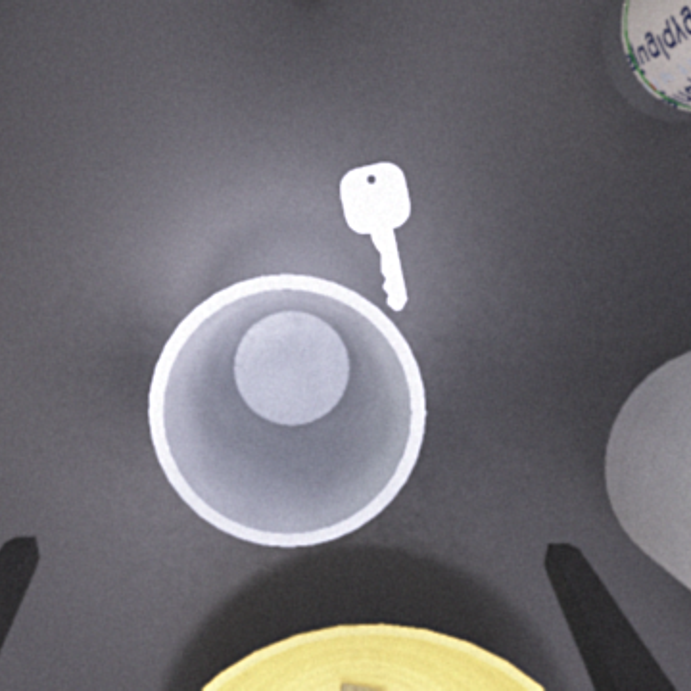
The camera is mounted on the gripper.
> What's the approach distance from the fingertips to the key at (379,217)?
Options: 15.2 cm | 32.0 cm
15.2 cm
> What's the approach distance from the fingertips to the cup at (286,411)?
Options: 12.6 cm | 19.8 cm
12.6 cm
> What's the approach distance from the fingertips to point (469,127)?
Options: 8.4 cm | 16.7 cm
16.7 cm
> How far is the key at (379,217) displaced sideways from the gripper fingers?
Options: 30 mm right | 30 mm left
30 mm right
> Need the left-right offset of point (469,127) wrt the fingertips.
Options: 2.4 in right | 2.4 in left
2.4 in right
